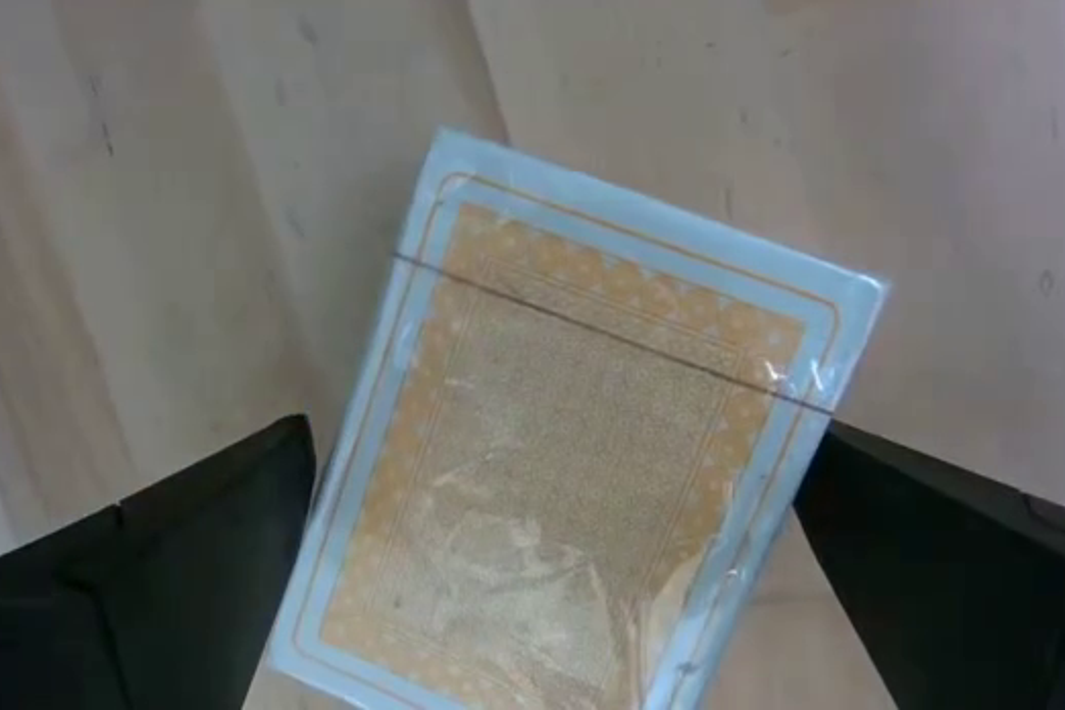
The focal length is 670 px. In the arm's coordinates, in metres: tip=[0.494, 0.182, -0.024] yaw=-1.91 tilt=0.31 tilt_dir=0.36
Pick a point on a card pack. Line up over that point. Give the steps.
Card pack: at (568, 466)
Where the gripper would land: (568, 448)
Offset right in the picture ≈ 0.001 m
Offset up in the picture ≈ 0.005 m, after correcting for the viewing angle (in raw pixels, the point is below the landing spot)
Picture right, in the arm's axes = (cos(yaw), sin(yaw)) = (cos(-1.91), sin(-1.91)) = (-0.333, -0.943)
Picture up, in the arm's axes = (-sin(yaw), cos(yaw)) = (0.943, -0.333)
Move = offset right · picture right + offset up · picture up = 0.001 · (-0.333, -0.943) + 0.005 · (0.943, -0.333) = (0.004, -0.003) m
Target = tip + move = (0.494, 0.182) + (0.004, -0.003) = (0.498, 0.179) m
Length of the move = √(0.004² + (-0.003)²) = 0.005 m
Already lined up (within 0.02 m)? 0.005 < 0.02, so yes
